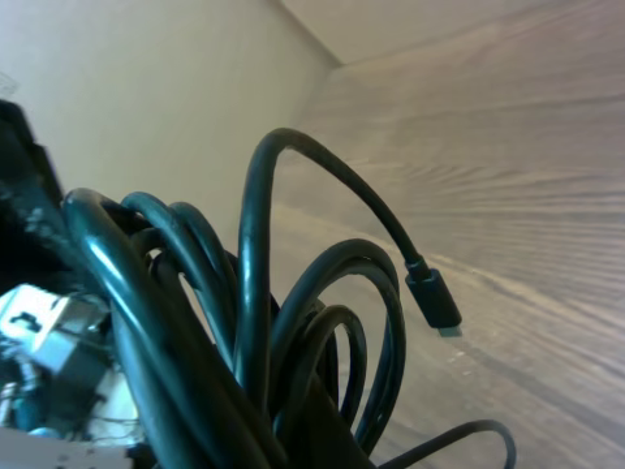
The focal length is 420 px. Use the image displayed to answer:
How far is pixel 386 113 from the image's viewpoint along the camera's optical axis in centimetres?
74.5

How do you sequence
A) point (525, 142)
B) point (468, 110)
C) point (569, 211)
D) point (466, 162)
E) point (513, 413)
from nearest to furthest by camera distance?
point (513, 413) < point (569, 211) < point (525, 142) < point (466, 162) < point (468, 110)

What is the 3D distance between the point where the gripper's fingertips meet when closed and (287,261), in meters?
0.648

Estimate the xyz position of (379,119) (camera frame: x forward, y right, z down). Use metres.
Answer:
(0.754, 0.116, -0.203)

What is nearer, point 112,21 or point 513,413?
point 513,413

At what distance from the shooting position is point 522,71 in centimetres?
54.8

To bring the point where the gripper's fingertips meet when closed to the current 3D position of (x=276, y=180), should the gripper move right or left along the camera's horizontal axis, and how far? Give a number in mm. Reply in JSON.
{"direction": "left", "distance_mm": 76}

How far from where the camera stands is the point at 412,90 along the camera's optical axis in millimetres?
723

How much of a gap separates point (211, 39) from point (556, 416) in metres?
0.895

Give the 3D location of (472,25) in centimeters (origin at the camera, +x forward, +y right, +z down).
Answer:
(68.1, 25.0, -33.0)

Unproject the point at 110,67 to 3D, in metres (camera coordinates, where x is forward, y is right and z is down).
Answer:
(0.828, -0.413, -0.342)

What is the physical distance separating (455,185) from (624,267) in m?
0.214

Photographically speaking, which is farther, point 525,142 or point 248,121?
point 248,121

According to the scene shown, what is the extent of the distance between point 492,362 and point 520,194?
0.589 ft

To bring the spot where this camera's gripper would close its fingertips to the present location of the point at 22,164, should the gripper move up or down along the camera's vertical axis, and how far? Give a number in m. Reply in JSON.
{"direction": "up", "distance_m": 0.058}

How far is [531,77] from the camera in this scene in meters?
0.529

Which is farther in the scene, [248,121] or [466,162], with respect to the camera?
[248,121]

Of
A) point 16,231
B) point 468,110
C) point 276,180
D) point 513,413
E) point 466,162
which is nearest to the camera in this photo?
point 16,231

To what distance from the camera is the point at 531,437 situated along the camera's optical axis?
1.092 ft

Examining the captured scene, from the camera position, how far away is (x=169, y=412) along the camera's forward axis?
0.059 m

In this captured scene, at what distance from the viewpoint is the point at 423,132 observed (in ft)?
2.086

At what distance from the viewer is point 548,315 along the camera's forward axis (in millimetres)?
370

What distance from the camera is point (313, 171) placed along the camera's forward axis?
33.29 inches

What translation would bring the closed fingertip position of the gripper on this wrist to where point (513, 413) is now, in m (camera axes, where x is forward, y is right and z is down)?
(0.257, 0.168, 0.110)

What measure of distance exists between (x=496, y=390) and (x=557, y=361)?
0.177 ft

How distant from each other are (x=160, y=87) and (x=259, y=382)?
930 mm

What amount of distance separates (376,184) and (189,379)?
61.3cm
